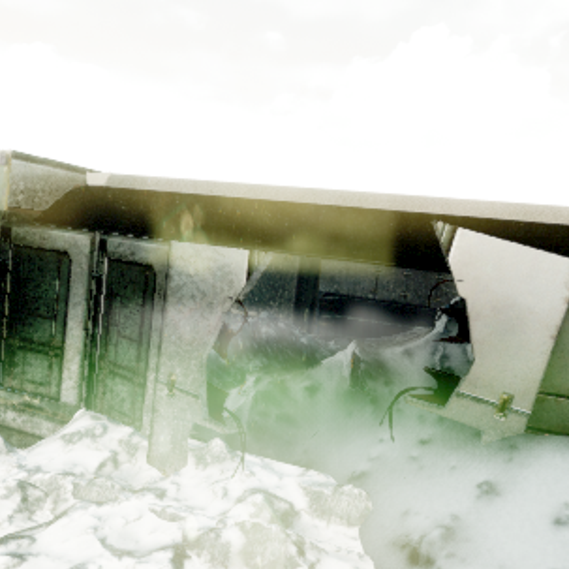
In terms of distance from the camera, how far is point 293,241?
738 centimetres

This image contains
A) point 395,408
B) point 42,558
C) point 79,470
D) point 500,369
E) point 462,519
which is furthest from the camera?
point 395,408

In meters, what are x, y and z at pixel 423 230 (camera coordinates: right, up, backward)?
(1.65, 0.65, -7.22)

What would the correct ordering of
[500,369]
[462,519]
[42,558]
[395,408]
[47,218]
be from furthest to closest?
[47,218] > [395,408] > [500,369] > [462,519] > [42,558]

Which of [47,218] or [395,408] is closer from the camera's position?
[395,408]

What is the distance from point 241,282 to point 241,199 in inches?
106

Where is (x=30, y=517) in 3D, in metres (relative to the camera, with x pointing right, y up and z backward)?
(-2.46, -2.26, -5.75)

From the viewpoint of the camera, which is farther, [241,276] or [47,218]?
[47,218]

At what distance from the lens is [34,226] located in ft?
28.0

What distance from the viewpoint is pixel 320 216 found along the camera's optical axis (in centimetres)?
775

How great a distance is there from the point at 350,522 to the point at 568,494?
79.4 inches

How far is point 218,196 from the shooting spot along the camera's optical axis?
8532 mm

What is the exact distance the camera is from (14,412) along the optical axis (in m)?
8.74

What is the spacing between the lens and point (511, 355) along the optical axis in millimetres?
6050

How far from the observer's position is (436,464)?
6.24 metres

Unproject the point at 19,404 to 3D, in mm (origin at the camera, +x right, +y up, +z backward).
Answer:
(-3886, -1761, -8695)

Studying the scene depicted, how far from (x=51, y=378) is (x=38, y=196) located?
2.96 metres

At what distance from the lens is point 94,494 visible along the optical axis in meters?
5.98

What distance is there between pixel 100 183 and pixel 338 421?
17.4ft

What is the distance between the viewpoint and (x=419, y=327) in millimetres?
10526

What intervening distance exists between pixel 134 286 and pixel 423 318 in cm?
513

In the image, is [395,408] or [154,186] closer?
[395,408]

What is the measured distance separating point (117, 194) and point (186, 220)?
156 cm
